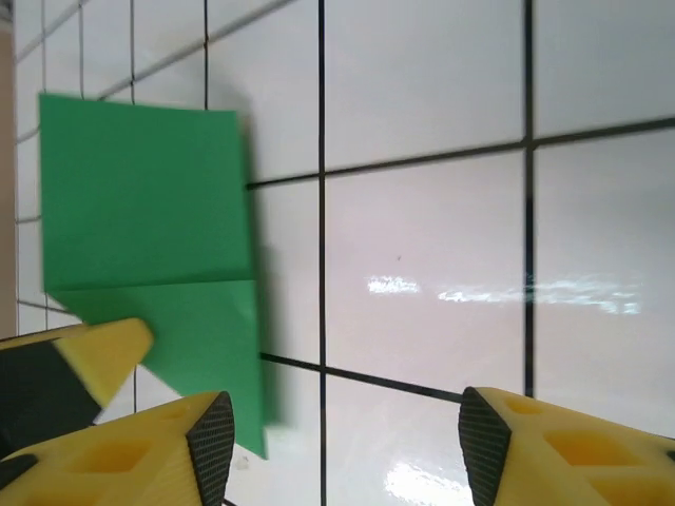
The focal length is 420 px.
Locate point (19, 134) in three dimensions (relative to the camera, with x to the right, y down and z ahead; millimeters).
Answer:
(-394, -153, 512)

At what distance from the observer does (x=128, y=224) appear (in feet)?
0.714

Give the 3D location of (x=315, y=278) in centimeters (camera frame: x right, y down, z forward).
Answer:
(-1.1, 1.1, 21.8)

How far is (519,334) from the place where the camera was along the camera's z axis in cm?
15.6

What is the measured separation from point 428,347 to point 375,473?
0.228 feet

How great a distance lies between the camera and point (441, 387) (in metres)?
0.176

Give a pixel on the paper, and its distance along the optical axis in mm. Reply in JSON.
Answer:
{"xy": [149, 201], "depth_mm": 223}

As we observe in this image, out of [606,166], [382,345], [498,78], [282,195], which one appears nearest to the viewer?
[606,166]

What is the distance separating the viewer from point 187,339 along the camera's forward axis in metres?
0.212

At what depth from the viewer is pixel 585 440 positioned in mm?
70

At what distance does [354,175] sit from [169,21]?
21.1cm

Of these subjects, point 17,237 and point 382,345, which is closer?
point 382,345

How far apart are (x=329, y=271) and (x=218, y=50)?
0.545ft

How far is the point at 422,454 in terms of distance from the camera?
0.181 m

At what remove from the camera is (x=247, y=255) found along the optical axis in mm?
238

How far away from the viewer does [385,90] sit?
0.625ft

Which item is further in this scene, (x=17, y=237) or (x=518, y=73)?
(x=17, y=237)
